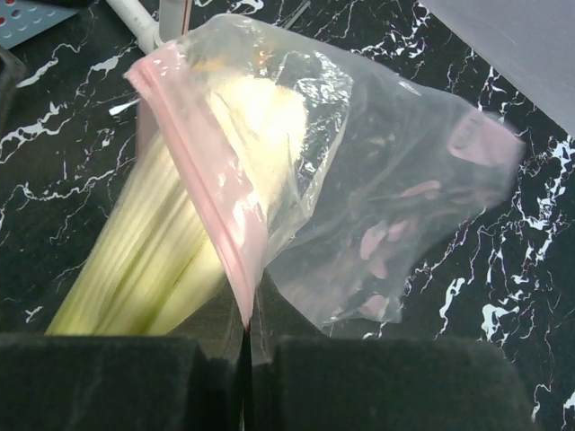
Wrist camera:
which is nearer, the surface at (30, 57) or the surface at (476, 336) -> I'd say the surface at (30, 57).
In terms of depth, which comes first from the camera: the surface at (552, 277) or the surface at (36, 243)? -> The surface at (36, 243) is in front.
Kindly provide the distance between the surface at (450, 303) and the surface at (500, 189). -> The distance is about 162 millimeters.
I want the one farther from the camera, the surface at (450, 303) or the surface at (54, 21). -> The surface at (450, 303) sits farther back.
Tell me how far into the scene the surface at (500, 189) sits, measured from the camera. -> 490 millimeters or so.
